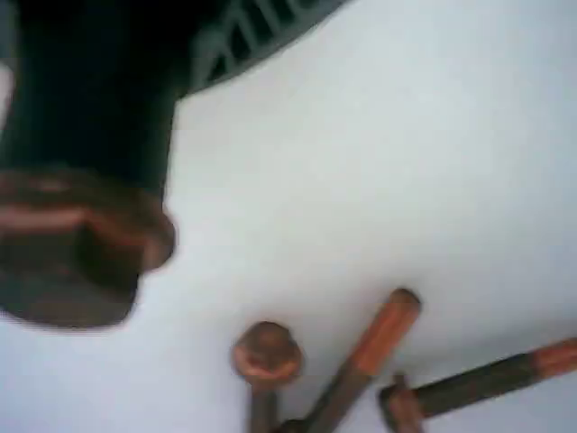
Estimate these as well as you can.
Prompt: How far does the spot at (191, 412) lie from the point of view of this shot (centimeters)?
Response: Approximately 18.3 centimeters.

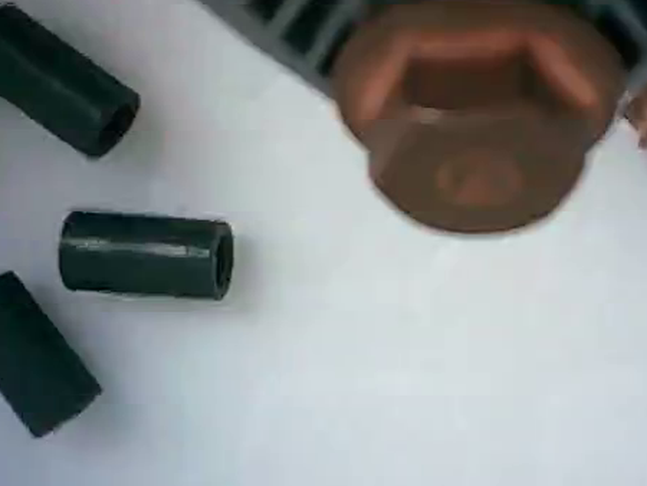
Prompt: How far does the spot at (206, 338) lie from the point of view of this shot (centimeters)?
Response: Approximately 29.6 centimeters.

